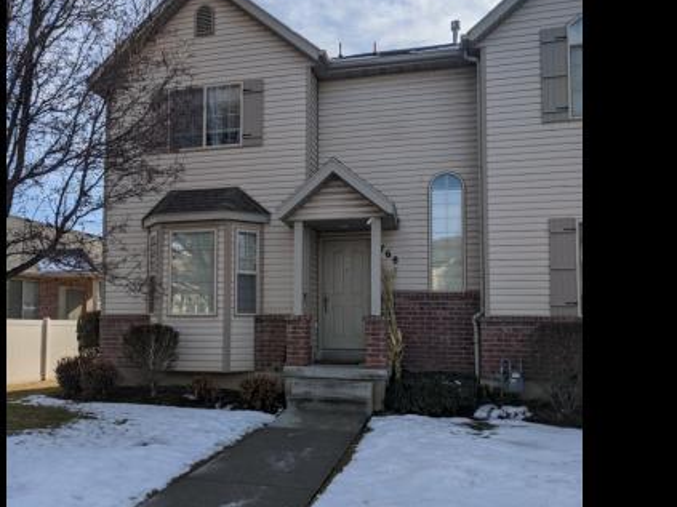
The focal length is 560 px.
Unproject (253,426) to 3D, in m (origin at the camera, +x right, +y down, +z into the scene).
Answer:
(-1.14, 2.32, 7.31)

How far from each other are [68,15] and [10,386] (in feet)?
30.3

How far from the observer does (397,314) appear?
982cm

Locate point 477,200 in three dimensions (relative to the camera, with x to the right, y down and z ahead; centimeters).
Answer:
(236, -89, 982)

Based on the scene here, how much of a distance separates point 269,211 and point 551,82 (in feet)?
16.7

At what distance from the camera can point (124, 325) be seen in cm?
1023

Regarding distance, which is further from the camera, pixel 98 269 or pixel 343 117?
pixel 343 117

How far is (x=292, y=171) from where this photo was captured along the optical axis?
10067mm

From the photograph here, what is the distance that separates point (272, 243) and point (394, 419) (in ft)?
12.7

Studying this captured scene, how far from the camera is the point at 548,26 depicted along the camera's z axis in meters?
9.61

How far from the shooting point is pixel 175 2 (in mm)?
10408

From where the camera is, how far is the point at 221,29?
34.8 feet

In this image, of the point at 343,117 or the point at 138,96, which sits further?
the point at 343,117

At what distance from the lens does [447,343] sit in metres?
9.63

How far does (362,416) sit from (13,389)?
26.3 ft

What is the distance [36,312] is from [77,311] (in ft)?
5.02

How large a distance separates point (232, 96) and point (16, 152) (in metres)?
5.51

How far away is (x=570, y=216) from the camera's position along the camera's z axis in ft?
30.3

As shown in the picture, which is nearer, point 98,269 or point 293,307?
point 98,269

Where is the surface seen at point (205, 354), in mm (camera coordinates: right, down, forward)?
(-2288, 1738, 9389)

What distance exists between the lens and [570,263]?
9.15m
